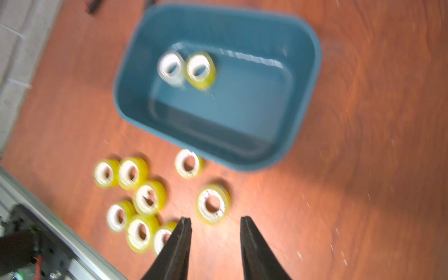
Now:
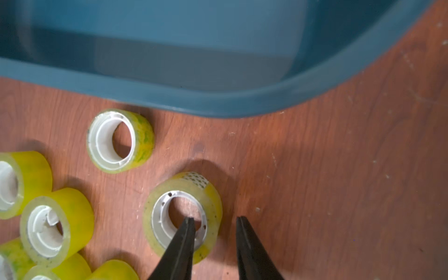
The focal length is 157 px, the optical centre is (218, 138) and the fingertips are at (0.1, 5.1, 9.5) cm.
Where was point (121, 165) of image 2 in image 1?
[188, 174]
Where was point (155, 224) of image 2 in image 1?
[200, 205]
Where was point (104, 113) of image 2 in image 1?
[185, 149]
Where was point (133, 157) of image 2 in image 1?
[195, 172]
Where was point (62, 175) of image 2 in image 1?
[153, 173]
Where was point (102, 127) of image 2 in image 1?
[182, 156]
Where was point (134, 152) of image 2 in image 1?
[196, 170]
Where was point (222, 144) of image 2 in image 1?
[235, 175]
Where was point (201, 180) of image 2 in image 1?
[223, 189]
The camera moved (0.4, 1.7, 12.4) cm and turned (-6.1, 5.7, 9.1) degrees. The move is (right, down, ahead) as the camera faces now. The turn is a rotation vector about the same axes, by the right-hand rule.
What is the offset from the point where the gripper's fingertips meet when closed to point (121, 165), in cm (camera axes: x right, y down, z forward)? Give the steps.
Same point in image 1: (188, 174)
Lens distortion: small
With the camera's turn undone = (188, 174) rotated by (6.1, -5.7, -9.1) degrees = (177, 163)
Shift in x = 177 - 121 = 56 px
Pixels from centre = 177 - 218 = -41 px
Depth = (focal length * move right - pixels from centre * move ahead) / shift = (157 * 0.4 - (-41) * 12.4) / 56 = (62.8 - (-508.4)) / 56 = 571.2 / 56 = 10.2 cm
Right of the camera ≈ -6.3 cm
Down from the camera ≈ 1.6 cm
From the fingertips = (right, down, depth) - fingertips = (-6.3, 1.6, 10.2) - (0.1, 5.1, 9.5) = (-6.4, -3.5, 0.7) cm
Would the fingertips close on that exact spot? no
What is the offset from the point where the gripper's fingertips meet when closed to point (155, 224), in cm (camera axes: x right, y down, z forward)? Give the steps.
Same point in image 1: (200, 205)
Lens distortion: small
With the camera's turn undone = (200, 205) rotated by (6.1, -5.7, -9.1) degrees = (194, 190)
Shift in x = 194 - 155 = 39 px
Pixels from centre = 194 - 218 = -24 px
Depth = (focal length * move right - pixels from centre * move ahead) / shift = (157 * 0.4 - (-24) * 12.4) / 39 = (62.8 - (-297.6)) / 39 = 360.4 / 39 = 9.2 cm
Right of the camera ≈ -3.7 cm
Down from the camera ≈ 4.7 cm
From the fingertips = (right, down, depth) - fingertips = (-3.7, 4.7, 9.2) - (0.1, 5.1, 9.5) = (-3.8, -0.4, -0.3) cm
Would the fingertips close on that exact spot? maybe
